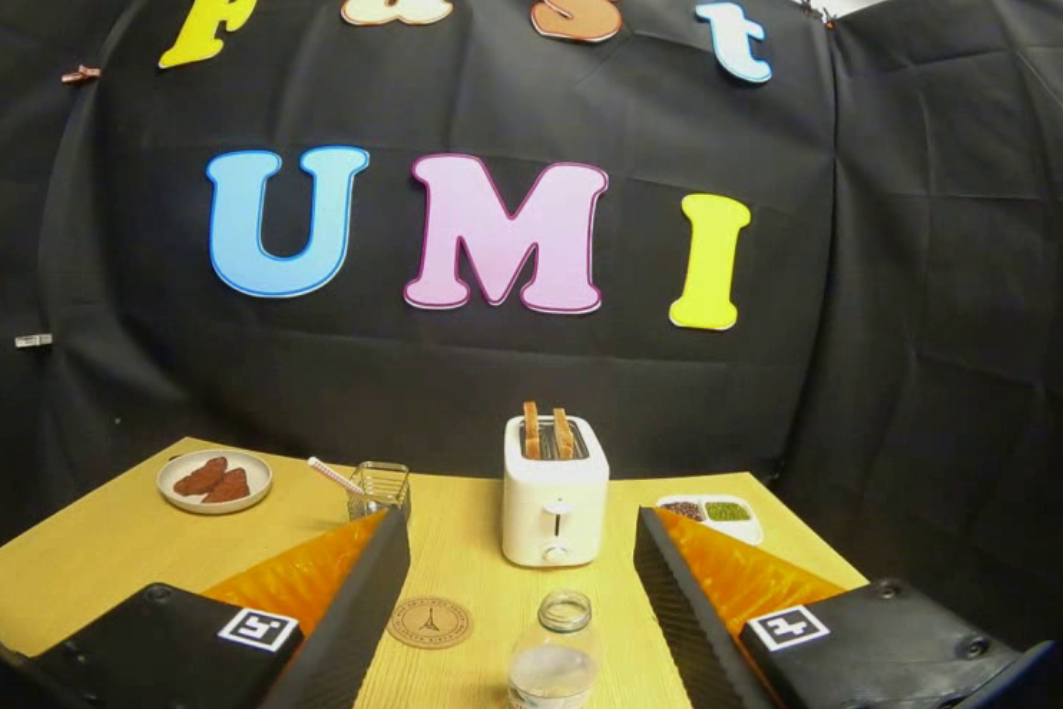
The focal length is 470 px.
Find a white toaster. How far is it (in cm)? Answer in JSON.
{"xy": [555, 489], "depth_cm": 47.9}
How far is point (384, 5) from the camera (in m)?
0.695
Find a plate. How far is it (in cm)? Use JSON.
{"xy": [242, 460], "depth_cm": 66.4}
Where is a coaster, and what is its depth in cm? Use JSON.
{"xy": [434, 625], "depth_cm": 36.4}
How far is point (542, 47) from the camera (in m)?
0.749
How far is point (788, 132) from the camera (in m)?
0.843
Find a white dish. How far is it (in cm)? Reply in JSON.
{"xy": [745, 527], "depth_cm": 56.8}
